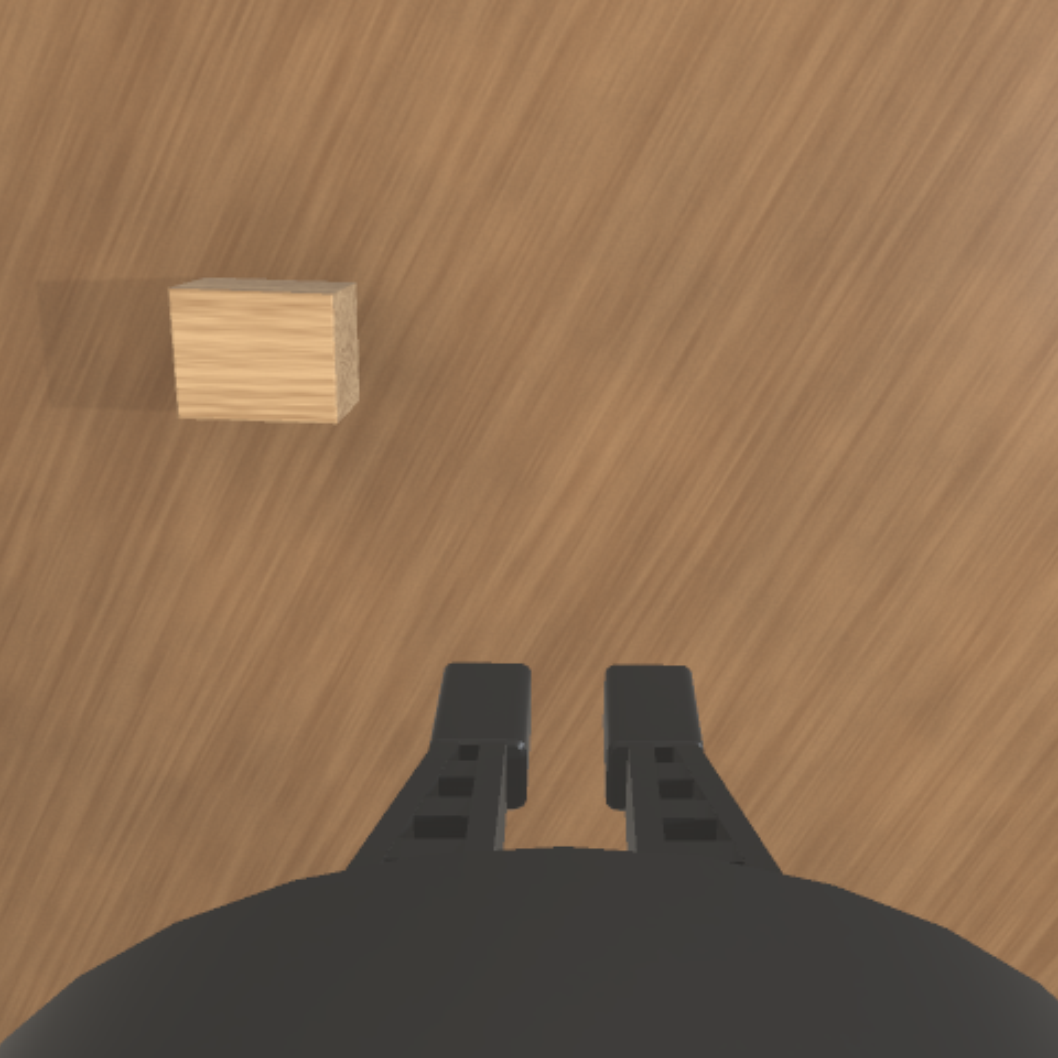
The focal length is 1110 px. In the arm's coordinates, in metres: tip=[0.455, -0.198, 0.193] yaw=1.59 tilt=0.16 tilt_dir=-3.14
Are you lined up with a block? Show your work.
Block: pixel (265, 349)
Spot straight below the gripper: (570, 443)
Gap right in the image ≈ -0.063 m
Gap up in the image ≈ 0.025 m
Image right, in the arm's axes = (cos(yaw), sin(yaw)) = (cos(1.59), sin(1.59)) = (-0.019, 1.000)
Image up, in the arm's axes = (-sin(yaw), cos(yaw)) = (-1.000, -0.019)
Move = gap right × image right + gap up × image up = -0.063 × (-0.019, 1.000) + 0.025 × (-1.000, -0.019) = (-0.024, -0.063) m
New position = tip + move = (0.455, -0.198) + (-0.024, -0.063) = (0.431, -0.261) m
Distance to move = √((-0.024)² + (-0.063)²) = 0.067 m
Lined up (within 0.02 m)? 0.067 ≥ 0.02, so no
